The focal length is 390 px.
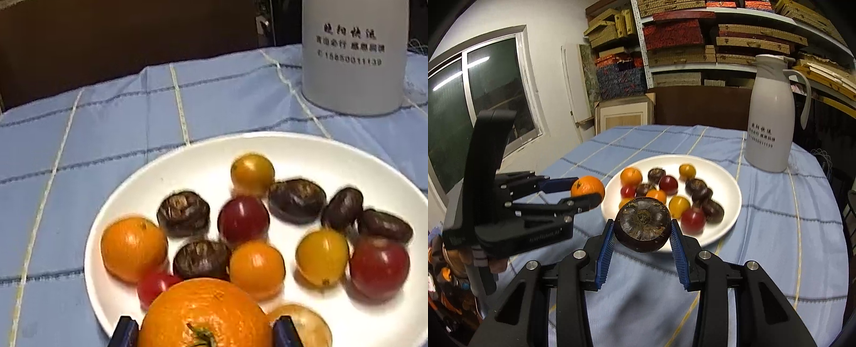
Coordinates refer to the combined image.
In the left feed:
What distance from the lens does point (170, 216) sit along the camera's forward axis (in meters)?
0.286

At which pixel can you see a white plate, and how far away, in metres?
(416, 322), 0.193 metres

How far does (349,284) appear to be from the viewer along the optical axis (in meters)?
0.243

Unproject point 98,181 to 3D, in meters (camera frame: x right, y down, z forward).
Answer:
(-0.119, 0.007, 0.388)

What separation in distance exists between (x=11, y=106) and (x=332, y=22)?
1027 millimetres

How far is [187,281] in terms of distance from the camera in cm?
12.2

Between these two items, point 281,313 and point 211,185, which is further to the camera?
point 211,185

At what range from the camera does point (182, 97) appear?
1.745ft

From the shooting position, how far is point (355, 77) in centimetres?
42.7

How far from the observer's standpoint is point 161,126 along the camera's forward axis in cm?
47.1

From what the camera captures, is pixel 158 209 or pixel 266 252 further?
pixel 158 209

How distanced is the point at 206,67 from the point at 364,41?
283mm

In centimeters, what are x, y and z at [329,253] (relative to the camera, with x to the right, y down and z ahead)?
(7.3, 4.9, 23.2)

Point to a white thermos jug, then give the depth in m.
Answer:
(354, 2), 0.382 m

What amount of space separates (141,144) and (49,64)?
817mm

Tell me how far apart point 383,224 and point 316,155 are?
11.4cm

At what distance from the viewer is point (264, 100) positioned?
1.644ft

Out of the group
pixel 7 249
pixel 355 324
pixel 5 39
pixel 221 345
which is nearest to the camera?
pixel 221 345

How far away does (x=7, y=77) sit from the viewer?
3.440 feet
